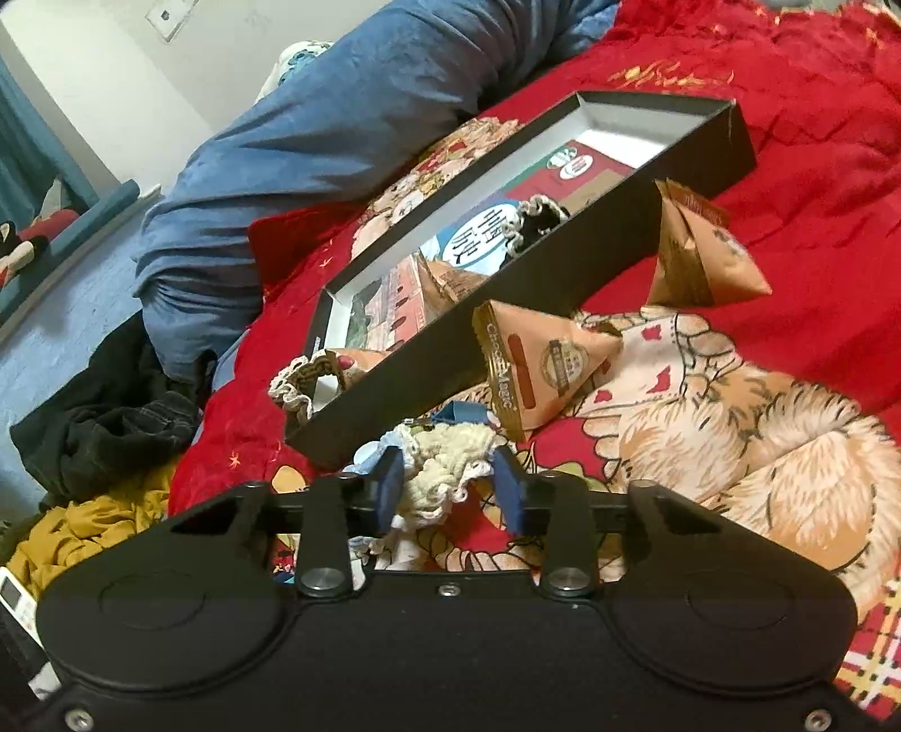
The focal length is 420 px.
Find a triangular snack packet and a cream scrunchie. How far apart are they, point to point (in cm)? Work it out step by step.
Triangular snack packet: pixel (541, 366), depth ≈ 16.1 cm
Cream scrunchie: pixel (445, 471), depth ≈ 13.7 cm
Gap in the image plane ≈ 5.0 cm
Depth gap = 16.1 − 13.7 = 2.4 cm
Total distance = √(gap in the image plane² + depth gap²) = √(5.0² + 2.4²) = 5.5 cm
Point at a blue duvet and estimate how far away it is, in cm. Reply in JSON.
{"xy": [316, 130], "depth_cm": 58.8}
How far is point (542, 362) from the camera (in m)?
0.160
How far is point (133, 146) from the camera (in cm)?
90.7
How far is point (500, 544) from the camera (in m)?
0.145
